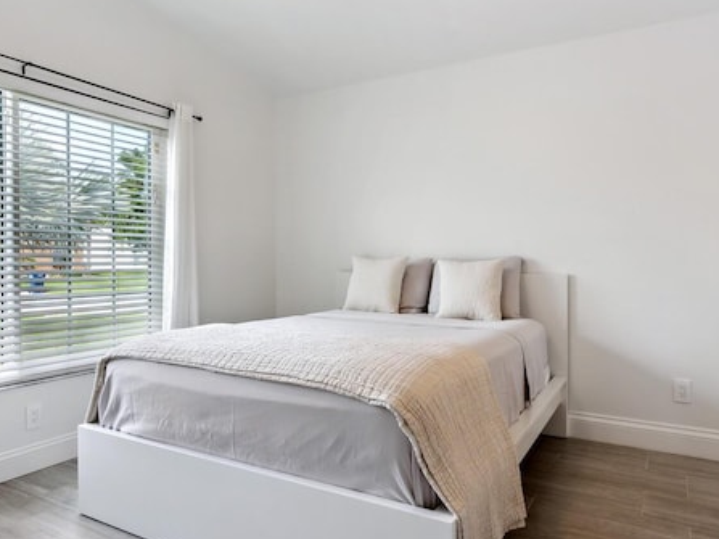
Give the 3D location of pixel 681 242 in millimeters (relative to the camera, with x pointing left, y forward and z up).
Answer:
(-1688, 2769, 144)

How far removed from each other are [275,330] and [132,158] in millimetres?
1556

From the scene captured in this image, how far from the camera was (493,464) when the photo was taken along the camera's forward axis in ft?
5.27

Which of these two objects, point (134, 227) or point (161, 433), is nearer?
point (161, 433)

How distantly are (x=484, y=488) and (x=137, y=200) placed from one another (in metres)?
2.53

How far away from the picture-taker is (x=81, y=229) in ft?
9.10

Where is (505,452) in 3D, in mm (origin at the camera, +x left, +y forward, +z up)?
(-472, 1699, -593)

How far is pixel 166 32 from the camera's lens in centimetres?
319

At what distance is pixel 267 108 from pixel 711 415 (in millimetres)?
3497

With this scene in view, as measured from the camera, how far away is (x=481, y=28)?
299 centimetres

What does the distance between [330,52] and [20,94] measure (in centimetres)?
183

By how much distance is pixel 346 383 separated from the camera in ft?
4.85

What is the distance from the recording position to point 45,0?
2576 millimetres

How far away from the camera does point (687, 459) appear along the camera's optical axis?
2695 millimetres

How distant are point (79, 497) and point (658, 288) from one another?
2.94 meters

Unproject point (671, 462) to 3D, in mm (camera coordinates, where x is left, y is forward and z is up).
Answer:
(-1561, 2648, -966)

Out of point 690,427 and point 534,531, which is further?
point 690,427

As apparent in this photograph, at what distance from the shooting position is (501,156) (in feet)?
10.6

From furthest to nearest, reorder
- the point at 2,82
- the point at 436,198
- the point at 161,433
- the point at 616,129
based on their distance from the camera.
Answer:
the point at 436,198 > the point at 616,129 > the point at 2,82 > the point at 161,433

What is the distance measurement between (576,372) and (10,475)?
298 cm

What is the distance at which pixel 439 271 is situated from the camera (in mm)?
3181

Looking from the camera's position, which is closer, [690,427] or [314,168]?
[690,427]

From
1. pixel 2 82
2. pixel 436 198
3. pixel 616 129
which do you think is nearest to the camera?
pixel 2 82
